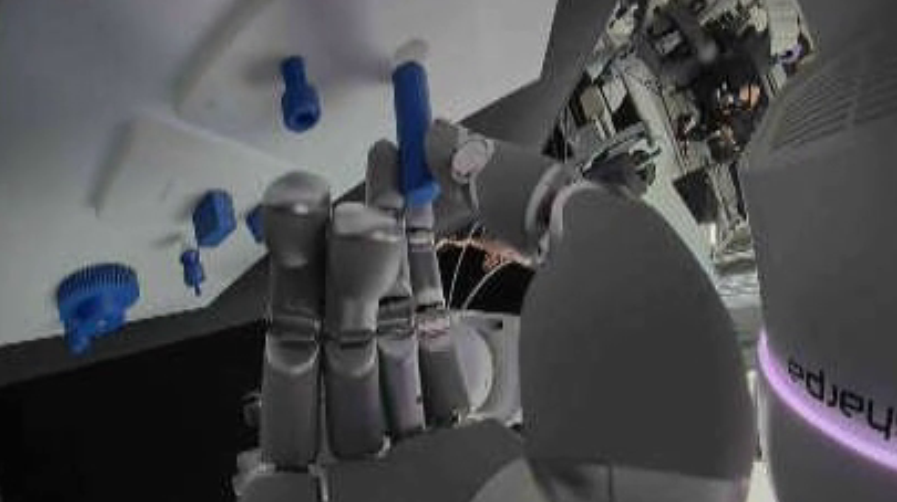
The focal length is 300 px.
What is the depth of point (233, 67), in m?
0.07
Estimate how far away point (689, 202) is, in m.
2.50
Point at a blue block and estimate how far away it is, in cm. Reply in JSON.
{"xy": [213, 217], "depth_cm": 11.0}
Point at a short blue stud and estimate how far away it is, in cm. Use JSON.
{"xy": [300, 89], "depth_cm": 8.3}
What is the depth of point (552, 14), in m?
0.14
